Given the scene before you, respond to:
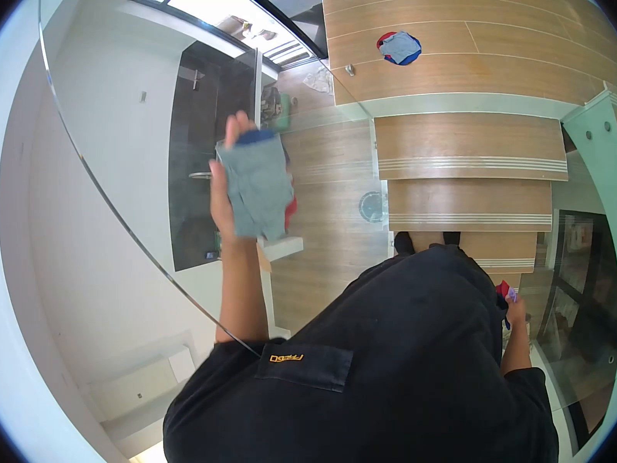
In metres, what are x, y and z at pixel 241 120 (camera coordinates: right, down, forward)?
(-0.088, -0.145, 0.280)

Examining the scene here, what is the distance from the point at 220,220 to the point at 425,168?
829mm

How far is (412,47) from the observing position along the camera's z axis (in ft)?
1.957

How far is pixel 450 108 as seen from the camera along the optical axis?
73.1 centimetres

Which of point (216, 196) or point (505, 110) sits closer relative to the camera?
point (216, 196)

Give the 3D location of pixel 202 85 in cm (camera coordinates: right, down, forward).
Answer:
(-115.0, -157.9, 203.7)

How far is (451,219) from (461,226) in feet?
0.222

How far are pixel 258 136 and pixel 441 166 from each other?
769mm

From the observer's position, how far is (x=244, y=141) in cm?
28.9

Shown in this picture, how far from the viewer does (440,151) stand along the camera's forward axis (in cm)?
79.2

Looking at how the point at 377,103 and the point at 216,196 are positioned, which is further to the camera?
the point at 377,103

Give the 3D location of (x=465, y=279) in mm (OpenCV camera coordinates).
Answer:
(279, 88, 351)

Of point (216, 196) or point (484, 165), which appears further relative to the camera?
point (484, 165)

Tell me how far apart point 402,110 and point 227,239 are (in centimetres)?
87.7

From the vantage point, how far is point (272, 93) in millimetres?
2361

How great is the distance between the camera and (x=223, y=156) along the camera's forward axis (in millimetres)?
266

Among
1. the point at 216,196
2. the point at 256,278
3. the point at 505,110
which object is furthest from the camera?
the point at 505,110

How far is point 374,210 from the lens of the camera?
216.5 centimetres

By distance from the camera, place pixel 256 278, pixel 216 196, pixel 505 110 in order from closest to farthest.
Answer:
pixel 216 196
pixel 256 278
pixel 505 110

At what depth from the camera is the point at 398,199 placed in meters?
1.091

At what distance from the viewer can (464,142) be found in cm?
73.6

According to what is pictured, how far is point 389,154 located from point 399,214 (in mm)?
338

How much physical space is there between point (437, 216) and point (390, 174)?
12.67 inches
